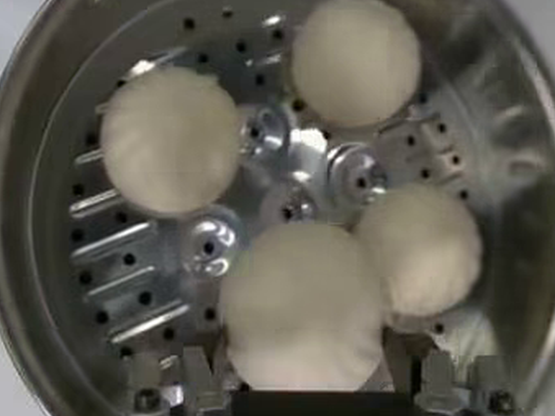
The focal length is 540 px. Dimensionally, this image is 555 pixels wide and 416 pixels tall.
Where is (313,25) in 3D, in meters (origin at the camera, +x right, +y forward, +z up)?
(0.021, 0.308, 0.105)

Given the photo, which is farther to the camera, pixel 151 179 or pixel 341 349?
pixel 151 179

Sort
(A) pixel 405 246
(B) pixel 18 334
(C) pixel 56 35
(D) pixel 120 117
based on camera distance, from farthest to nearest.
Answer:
1. (A) pixel 405 246
2. (D) pixel 120 117
3. (C) pixel 56 35
4. (B) pixel 18 334

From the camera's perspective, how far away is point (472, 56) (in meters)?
0.308

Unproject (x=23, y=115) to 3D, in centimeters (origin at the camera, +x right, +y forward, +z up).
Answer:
(-11.3, 23.9, 4.1)

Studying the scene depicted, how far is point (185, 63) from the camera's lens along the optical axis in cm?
31.2

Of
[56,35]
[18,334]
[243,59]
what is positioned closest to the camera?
[18,334]

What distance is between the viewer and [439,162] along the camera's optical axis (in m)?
0.333

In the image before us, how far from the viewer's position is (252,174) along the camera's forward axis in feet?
1.021

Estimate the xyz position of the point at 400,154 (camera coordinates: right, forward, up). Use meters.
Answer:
(0.075, 0.328, 0.032)

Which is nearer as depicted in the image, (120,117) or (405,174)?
(120,117)

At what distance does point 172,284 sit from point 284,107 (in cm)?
12.1

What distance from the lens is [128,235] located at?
292mm

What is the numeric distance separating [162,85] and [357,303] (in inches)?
5.55

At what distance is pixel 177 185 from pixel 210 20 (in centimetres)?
11.4

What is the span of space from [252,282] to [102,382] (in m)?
0.095

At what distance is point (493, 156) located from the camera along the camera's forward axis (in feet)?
1.061

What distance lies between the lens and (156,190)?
263mm

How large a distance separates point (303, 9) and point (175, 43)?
0.081 metres

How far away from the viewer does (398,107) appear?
313 mm

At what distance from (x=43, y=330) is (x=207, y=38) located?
18.3cm

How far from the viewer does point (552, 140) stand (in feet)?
0.937
